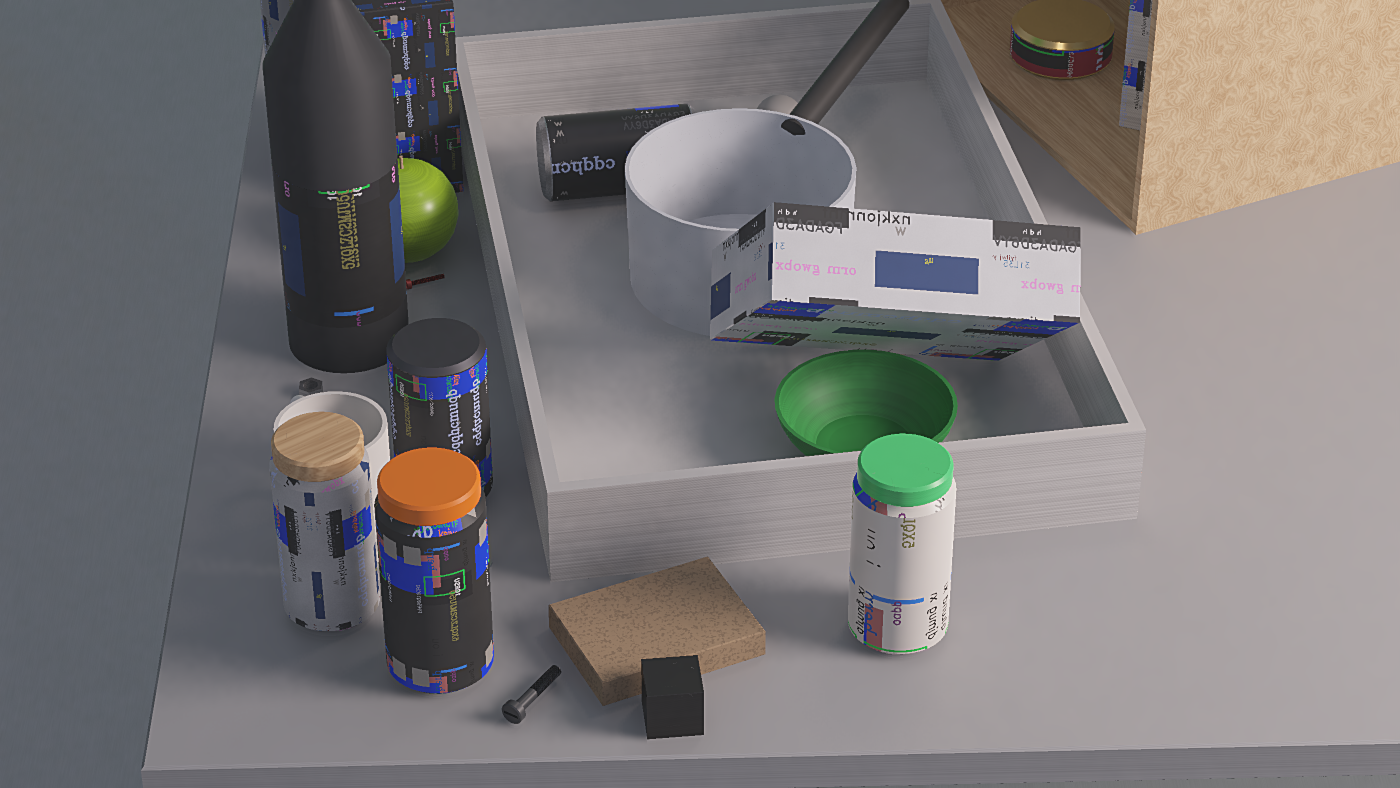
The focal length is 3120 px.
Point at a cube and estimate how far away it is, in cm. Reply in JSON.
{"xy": [672, 697], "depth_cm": 191.6}
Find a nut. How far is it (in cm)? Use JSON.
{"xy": [310, 386], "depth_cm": 223.0}
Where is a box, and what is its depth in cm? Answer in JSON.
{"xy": [894, 282], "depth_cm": 207.2}
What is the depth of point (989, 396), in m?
2.220
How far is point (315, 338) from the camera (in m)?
2.236
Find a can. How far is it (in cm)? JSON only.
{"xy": [593, 149], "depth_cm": 238.9}
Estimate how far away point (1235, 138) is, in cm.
238.6
